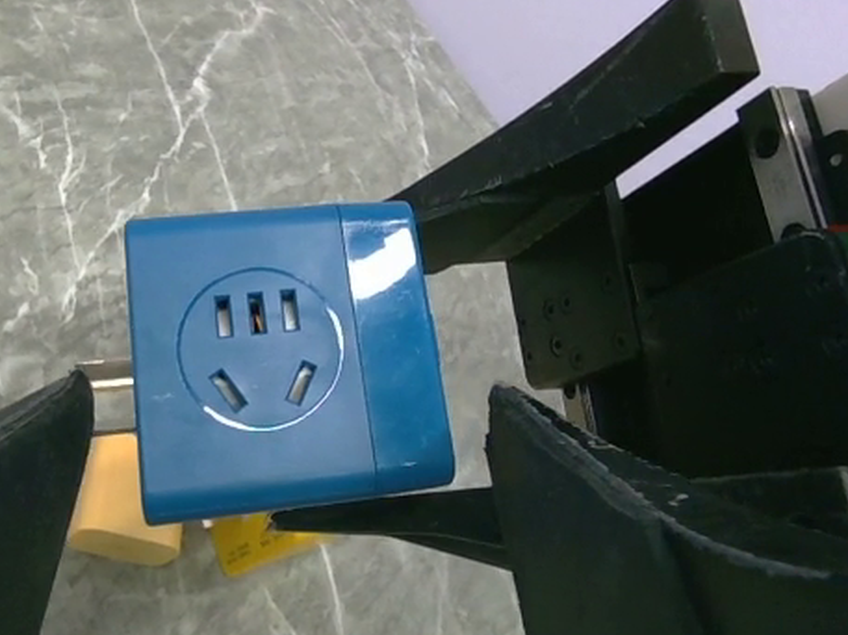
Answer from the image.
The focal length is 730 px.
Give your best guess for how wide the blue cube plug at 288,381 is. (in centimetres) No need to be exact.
6 cm
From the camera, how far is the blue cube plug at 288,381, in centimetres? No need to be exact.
14 cm
